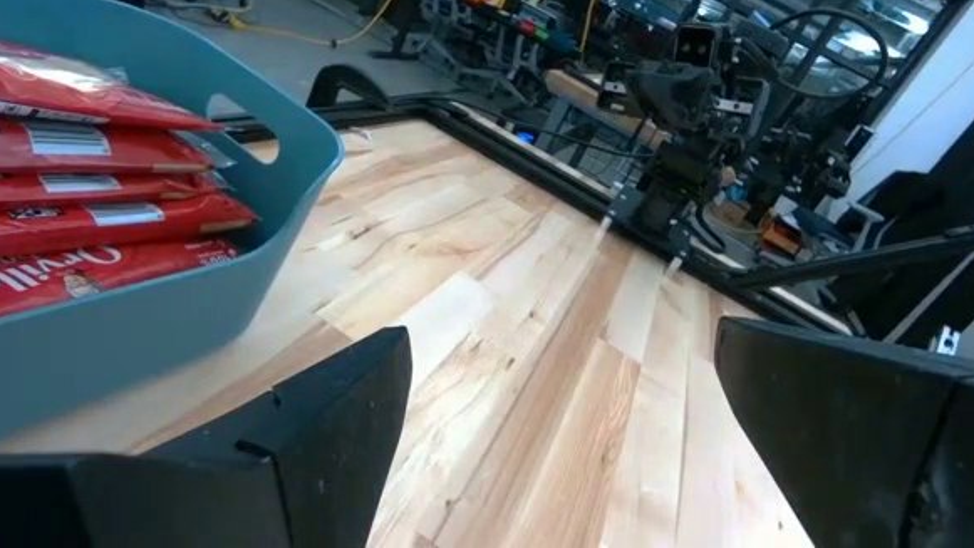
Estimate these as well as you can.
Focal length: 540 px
Measured sideways from the fingers, the position of the basket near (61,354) is 17.5 cm left.
The red popcorn bag near (34,230) is located 22.3 cm from the end effector's fingertips.
The basket lies ahead of the gripper tips, along the gripper axis, by 7.5 cm.
